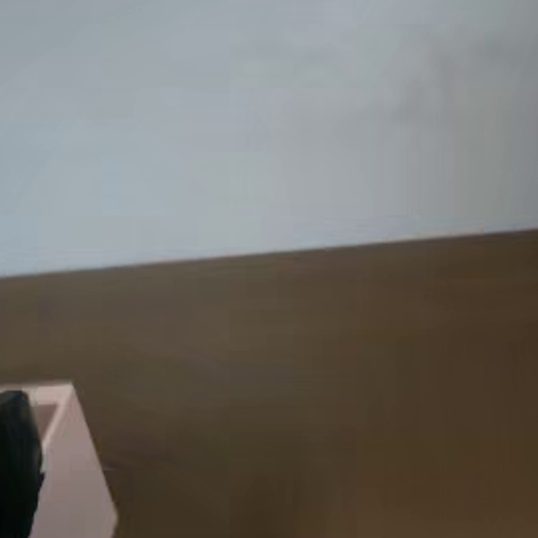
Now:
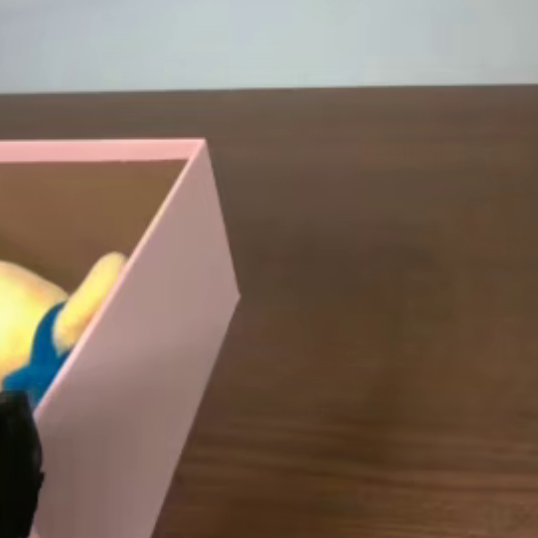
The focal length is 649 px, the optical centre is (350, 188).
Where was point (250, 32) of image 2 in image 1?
[115, 211]
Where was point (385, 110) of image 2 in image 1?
[250, 281]
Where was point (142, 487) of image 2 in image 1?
out of view
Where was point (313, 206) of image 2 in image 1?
[180, 399]
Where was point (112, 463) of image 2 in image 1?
out of view
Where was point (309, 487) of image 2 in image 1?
out of view
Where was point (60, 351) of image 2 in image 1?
out of view
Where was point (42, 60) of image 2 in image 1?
out of view
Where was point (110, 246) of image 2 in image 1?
out of view
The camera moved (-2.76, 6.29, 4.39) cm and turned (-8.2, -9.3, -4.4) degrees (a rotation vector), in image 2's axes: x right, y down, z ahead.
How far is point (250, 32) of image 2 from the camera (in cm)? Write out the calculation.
In image 1: (115, 211)
Lens distortion: small
Corrected for the turn = (115, 211) rotated by (8.2, 9.3, 4.4) degrees = (230, 105)
Disparity in y = 105 - 32 = 73 px
Pixels from centre = 105 - 188 = -83 px
Depth = (focal length * move down - pixels from centre * move ahead) / disparity = (649 * 6.29 - (-83) * 4.39) / 73 = (4082.21 - (-364.37)) / 73 = 4446.58 / 73 = 60.9 cm
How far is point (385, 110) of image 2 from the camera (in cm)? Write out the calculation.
In image 1: (250, 281)
Lens distortion: small
Corrected for the turn = (250, 281) rotated by (8.2, 9.3, 4.4) degrees = (353, 183)
Disparity in y = 183 - 110 = 73 px
Pixels from centre = 183 - 188 = -5 px
Depth = (focal length * move down - pixels from centre * move ahead) / disparity = (649 * 6.29 - (-5) * 4.39) / 73 = (4082.21 - (-21.95)) / 73 = 4104.16 / 73 = 56.2 cm
